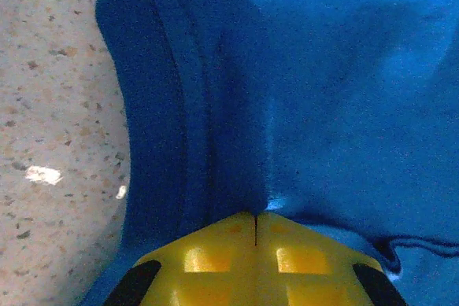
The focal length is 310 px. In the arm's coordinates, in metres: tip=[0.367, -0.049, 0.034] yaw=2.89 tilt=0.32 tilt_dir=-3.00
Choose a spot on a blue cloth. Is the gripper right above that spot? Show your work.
Blue cloth: pixel (310, 73)
Going straight down, the gripper lands at: (243, 199)
Gap right in the image ≈ 0.024 m
Gap up in the image ≈ 0.042 m
Image right, in the arm's axes = (cos(yaw), sin(yaw)) = (cos(2.89), sin(2.89)) = (-0.969, 0.249)
Image up, in the arm's axes = (-sin(yaw), cos(yaw)) = (-0.249, -0.969)
Move = gap right · image right + gap up · image up = 0.024 · (-0.969, 0.249) + 0.042 · (-0.249, -0.969) = (-0.034, -0.035) m
Target = tip + move = (0.367, -0.049) + (-0.034, -0.035) = (0.333, -0.084) m
Length of the move = √((-0.034)² + (-0.035)²) = 0.049 m
Lined up (within 0.02 m)? 0.049 ≥ 0.02, so no
